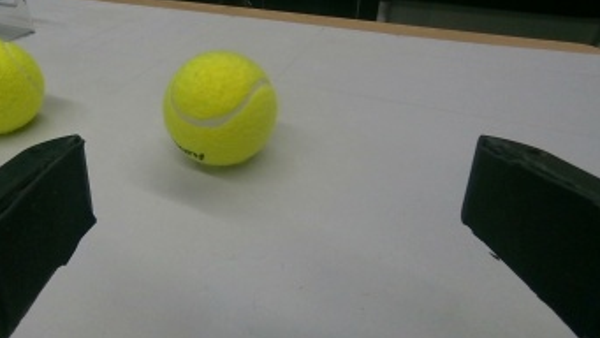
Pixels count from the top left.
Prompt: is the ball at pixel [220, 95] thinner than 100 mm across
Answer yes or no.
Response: Yes.

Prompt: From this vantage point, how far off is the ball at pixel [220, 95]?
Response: It's roughly 19.6 cm from the lens.

